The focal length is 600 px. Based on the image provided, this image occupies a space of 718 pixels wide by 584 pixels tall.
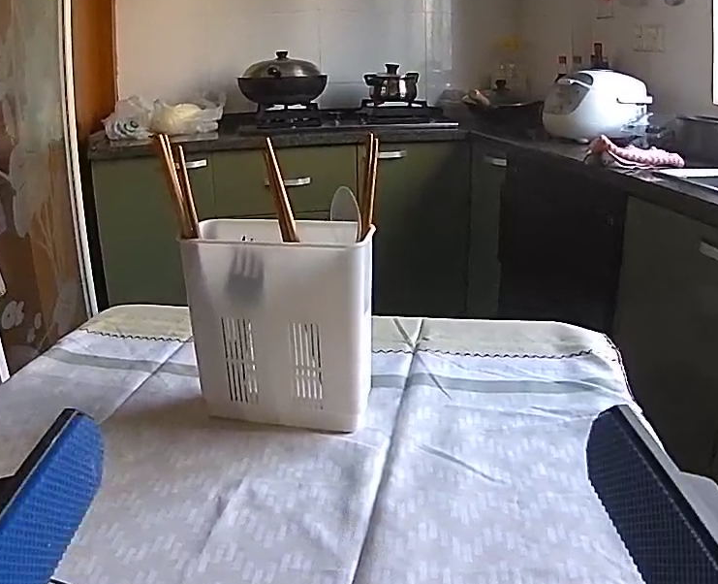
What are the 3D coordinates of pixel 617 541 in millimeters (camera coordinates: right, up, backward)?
(166, -161, -334)

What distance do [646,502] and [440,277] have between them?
6.714 ft

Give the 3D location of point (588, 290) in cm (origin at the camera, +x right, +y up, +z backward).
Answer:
(53.9, -0.2, -133.3)

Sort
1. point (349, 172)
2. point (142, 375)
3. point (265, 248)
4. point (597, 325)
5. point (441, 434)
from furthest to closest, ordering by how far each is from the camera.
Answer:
point (349, 172) → point (597, 325) → point (142, 375) → point (441, 434) → point (265, 248)

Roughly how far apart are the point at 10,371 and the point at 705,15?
2035 mm

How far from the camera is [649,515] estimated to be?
8.6 centimetres

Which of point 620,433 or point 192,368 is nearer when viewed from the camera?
point 620,433

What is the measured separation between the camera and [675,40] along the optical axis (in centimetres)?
156.7

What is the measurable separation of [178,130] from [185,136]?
7.9 cm

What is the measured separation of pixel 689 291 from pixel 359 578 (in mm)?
914

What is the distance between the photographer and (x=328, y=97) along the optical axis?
232.1 cm

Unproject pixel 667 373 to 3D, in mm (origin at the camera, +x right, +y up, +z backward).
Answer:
(610, -167, -1067)

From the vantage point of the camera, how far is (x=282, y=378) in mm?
457

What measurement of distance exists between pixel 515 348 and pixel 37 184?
1.237 metres

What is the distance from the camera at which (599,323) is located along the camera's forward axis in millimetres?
1305

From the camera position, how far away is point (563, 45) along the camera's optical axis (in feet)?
6.926

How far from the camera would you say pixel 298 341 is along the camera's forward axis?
1.448 ft

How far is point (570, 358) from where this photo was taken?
1.882ft

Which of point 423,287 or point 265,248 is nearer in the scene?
point 265,248

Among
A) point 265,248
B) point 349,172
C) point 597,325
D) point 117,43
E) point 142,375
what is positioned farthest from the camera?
point 117,43

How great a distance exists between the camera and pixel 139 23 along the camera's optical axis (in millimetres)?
2087

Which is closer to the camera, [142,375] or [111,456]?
[111,456]

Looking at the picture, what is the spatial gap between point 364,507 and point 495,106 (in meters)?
1.861
